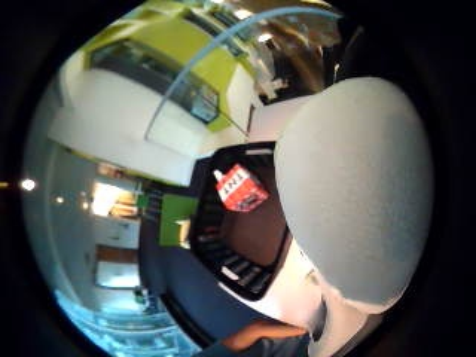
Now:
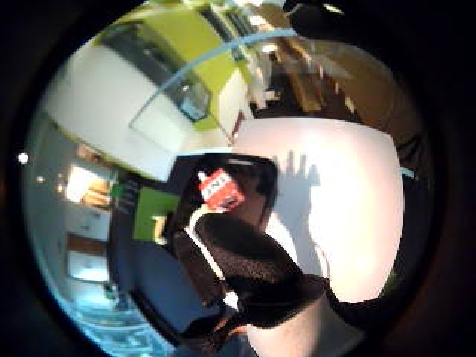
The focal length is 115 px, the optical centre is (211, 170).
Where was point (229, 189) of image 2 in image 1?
[248, 187]
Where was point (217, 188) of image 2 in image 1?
[235, 186]
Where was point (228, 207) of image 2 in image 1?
[248, 207]
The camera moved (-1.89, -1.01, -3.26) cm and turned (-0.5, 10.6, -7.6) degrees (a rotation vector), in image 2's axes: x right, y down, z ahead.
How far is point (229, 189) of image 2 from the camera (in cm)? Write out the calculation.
Match in image 1: (248, 187)
Lens distortion: small
Corrected for the turn = (248, 187) rotated by (0.5, -10.6, 7.6) degrees = (223, 189)
Disparity in x = 223 - 229 = -6 px, too small to triangulate
Estimated depth ≈ 36.8 cm
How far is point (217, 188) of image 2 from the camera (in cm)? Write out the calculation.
Match in image 1: (235, 186)
Lens distortion: small
Corrected for the turn = (235, 186) rotated by (0.5, -10.6, 7.6) degrees = (211, 186)
Disparity in x = 211 - 217 = -6 px, too small to triangulate
Estimated depth ≈ 39.1 cm
